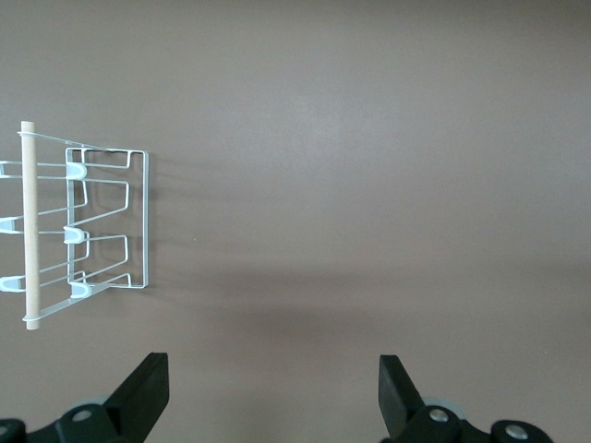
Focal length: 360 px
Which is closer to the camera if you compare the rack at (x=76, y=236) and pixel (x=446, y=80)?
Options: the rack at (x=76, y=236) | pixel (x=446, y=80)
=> the rack at (x=76, y=236)
